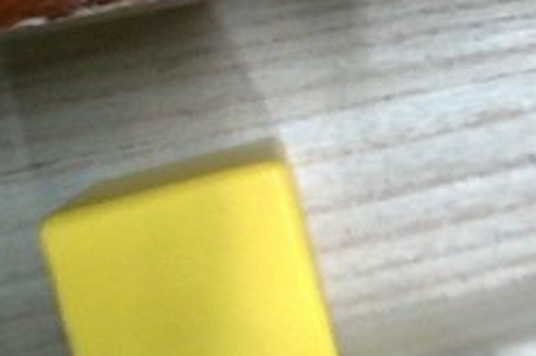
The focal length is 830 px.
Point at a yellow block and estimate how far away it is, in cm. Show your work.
Position in the image: (183, 267)
Endpoints: (68, 331), (311, 262)
Apparent size = sqrt((311 - 68)**2 + (331 - 262)**2) = 253 px
Real size ~ 4.7 cm
Distance from the camera = focal length * real size / apparent size = 830 * 4.7 / 253 = 15.4 cm
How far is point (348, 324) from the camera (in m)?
0.21
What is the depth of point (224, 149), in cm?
20.4
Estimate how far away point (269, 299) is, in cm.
16.0
